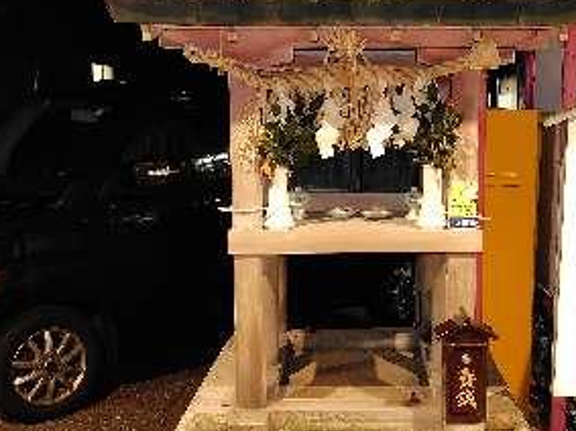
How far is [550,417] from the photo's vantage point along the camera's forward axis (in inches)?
255

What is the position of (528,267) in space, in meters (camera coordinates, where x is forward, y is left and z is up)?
(6.49, -1.82, -0.39)

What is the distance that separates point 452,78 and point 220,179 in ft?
16.1

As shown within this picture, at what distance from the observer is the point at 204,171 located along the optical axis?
28.0 ft

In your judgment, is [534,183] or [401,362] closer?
[401,362]

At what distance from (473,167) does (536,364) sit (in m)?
3.78

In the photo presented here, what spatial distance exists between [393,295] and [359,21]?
738 centimetres

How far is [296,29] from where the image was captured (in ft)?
12.2

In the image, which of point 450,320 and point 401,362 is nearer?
point 450,320

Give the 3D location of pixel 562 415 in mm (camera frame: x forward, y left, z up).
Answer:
(6225, -2012, -1470)

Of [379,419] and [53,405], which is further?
[53,405]

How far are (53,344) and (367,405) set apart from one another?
390cm

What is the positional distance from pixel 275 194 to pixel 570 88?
311 centimetres

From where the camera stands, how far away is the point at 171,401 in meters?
7.61

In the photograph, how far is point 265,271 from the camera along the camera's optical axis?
422 cm

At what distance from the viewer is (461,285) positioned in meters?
3.99

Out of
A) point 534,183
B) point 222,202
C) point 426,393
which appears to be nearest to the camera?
point 426,393

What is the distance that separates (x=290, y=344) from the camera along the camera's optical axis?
5.24m

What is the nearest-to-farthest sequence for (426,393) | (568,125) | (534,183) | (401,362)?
1. (568,125)
2. (426,393)
3. (401,362)
4. (534,183)

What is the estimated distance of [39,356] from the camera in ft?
23.5

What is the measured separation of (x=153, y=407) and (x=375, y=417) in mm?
3913

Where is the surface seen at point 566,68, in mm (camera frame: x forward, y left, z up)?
(6036, -1954, 1034)

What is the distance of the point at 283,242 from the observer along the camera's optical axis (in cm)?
387
